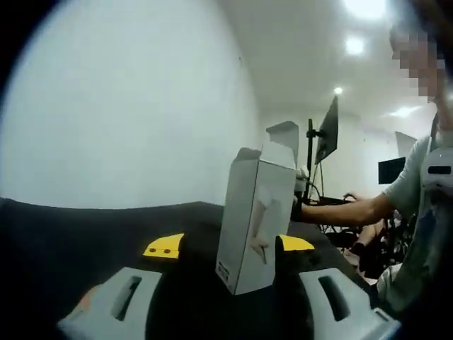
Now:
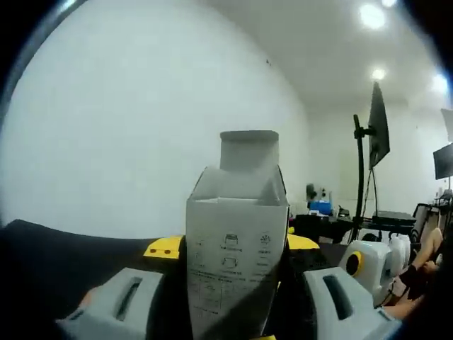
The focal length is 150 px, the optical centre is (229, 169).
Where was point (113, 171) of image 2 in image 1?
[103, 131]
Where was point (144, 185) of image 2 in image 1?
[130, 150]
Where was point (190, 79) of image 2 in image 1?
[182, 59]
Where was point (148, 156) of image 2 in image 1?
[137, 122]
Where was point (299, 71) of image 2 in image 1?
[264, 72]
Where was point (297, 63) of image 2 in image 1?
[265, 65]
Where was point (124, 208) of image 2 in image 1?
[108, 174]
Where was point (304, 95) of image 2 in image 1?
[261, 94]
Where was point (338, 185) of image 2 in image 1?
hidden
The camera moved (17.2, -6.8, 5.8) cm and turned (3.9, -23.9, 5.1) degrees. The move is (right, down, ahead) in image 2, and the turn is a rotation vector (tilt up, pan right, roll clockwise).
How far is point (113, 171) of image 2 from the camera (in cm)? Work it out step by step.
Same point in image 1: (103, 131)
Lens distortion: too large to triangulate
Depth by eye ≈ 40.3 cm
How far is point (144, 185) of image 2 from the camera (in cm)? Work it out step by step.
Same point in image 1: (130, 150)
Lens distortion: too large to triangulate
Depth by eye ≈ 49.3 cm
